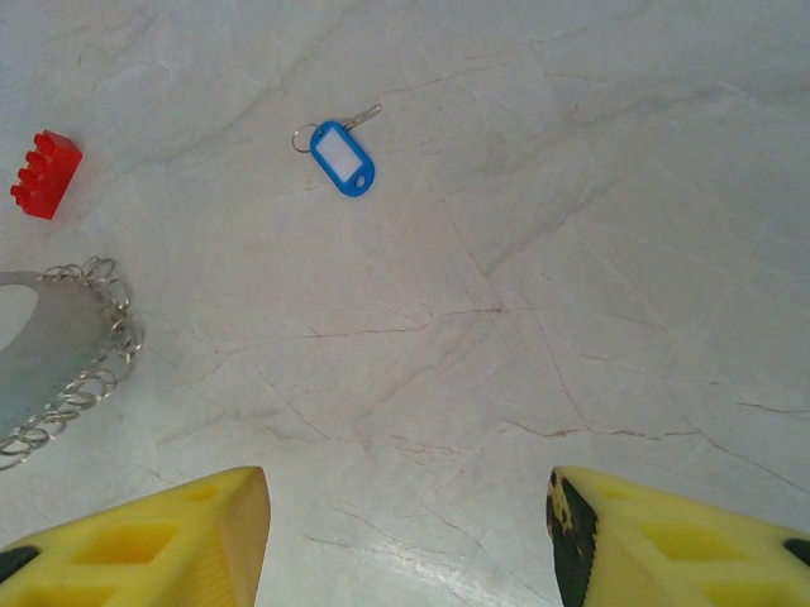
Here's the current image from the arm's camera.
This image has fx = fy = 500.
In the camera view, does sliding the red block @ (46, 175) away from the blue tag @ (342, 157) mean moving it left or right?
Left

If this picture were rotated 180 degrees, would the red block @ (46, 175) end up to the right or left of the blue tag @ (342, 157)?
Right

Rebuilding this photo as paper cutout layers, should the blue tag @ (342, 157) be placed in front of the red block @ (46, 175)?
Yes

